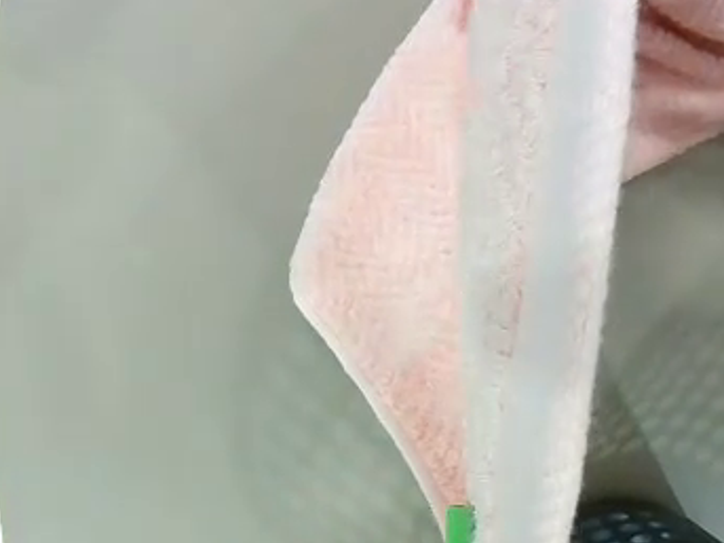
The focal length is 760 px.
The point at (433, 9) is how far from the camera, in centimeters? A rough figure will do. Depth: 43 cm.
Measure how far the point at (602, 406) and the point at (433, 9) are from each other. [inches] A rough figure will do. Somewhere around 11 in.
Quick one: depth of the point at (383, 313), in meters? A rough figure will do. Close to 0.42 m.
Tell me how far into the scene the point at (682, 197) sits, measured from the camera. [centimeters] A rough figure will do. About 48 cm from the camera.
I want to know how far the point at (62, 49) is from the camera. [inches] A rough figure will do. 18 in or so.
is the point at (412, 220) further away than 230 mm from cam Yep.
